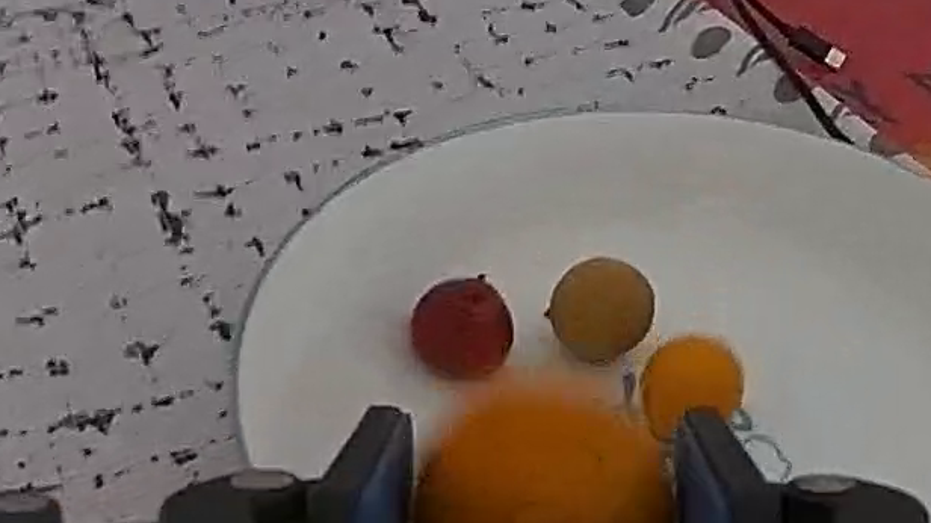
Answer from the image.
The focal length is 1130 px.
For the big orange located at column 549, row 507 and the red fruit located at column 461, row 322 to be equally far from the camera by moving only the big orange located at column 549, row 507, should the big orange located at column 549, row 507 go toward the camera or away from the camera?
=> away from the camera
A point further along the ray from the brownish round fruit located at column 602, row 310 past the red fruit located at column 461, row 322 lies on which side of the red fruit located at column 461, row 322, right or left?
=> left
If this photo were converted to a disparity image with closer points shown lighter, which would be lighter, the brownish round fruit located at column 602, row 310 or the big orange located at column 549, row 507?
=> the big orange
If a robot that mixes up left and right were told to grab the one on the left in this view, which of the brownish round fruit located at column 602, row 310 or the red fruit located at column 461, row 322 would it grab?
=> the brownish round fruit
